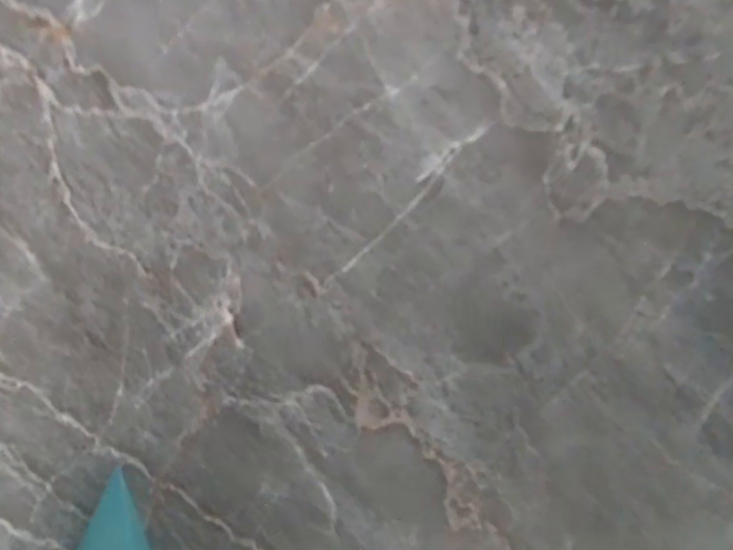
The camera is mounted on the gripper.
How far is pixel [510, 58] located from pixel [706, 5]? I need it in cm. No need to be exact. 3
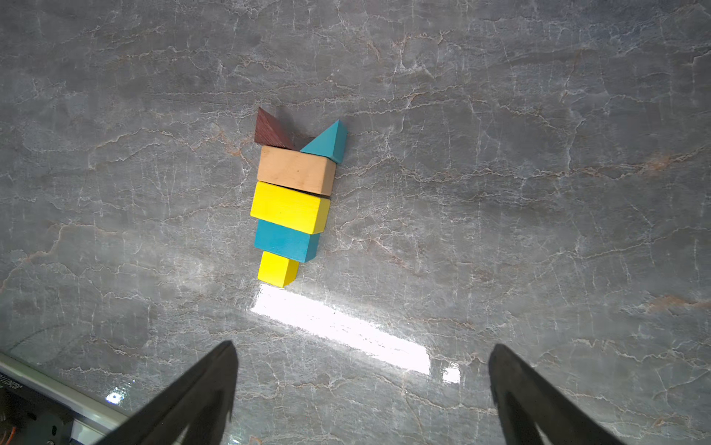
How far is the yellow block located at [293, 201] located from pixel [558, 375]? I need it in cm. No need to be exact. 26
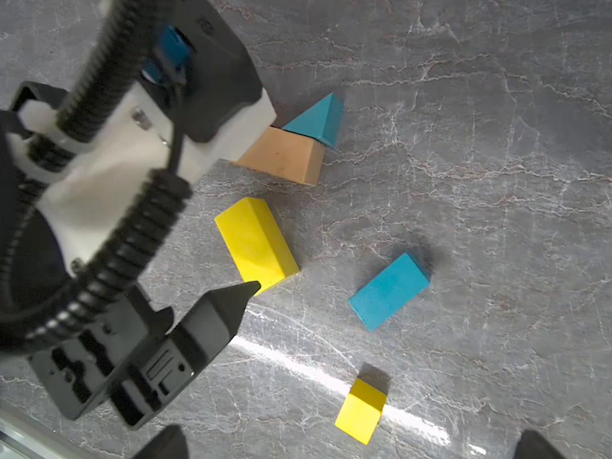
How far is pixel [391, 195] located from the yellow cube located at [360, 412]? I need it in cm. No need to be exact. 14
